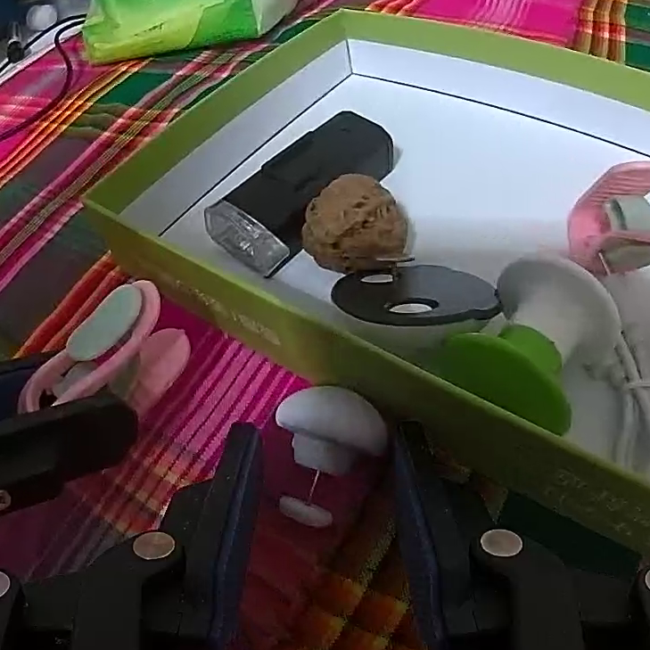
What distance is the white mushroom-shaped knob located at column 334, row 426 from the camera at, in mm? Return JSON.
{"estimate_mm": 117}

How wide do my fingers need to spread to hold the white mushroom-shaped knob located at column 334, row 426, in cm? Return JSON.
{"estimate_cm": 2.0}

